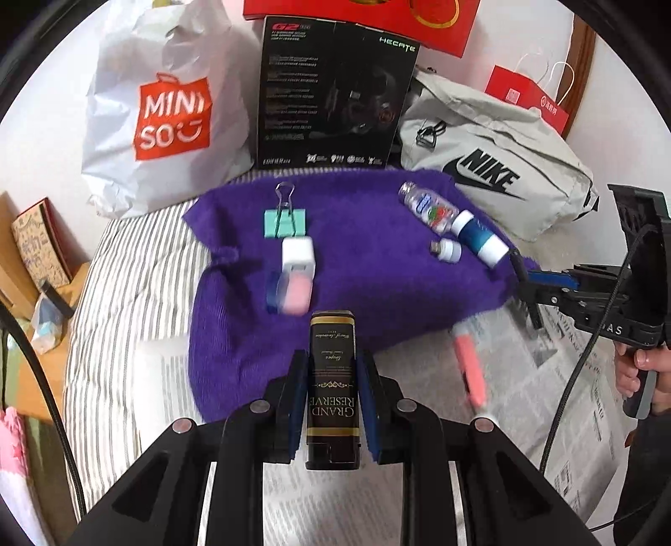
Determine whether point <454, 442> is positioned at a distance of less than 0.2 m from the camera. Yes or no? Yes.
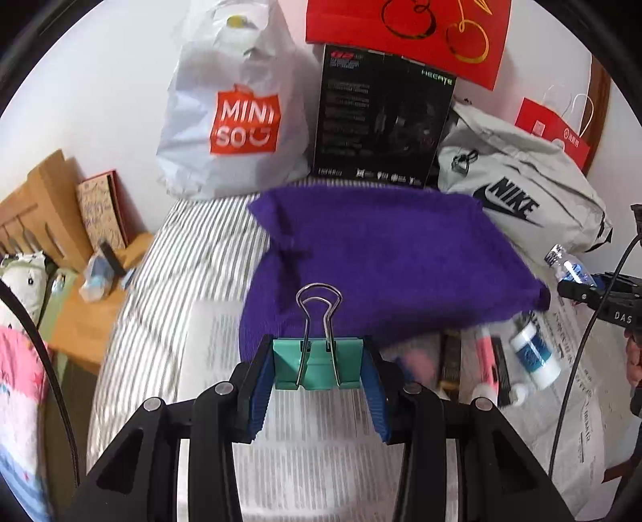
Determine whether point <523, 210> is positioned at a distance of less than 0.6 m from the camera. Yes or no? Yes.
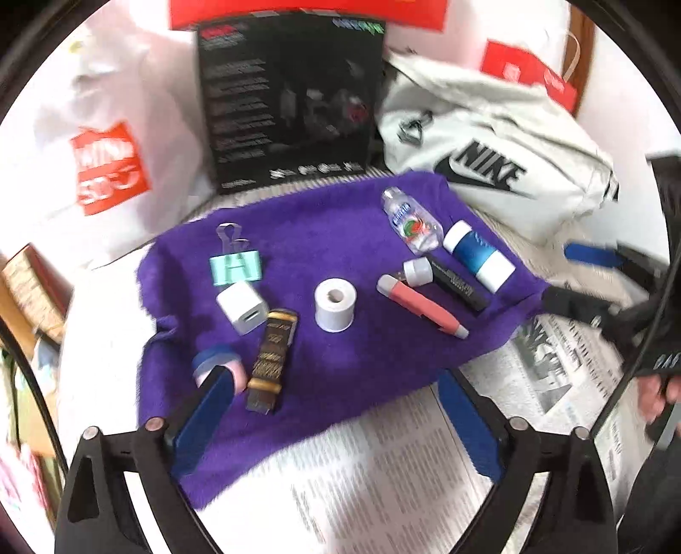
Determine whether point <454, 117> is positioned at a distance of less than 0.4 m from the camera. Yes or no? Yes.
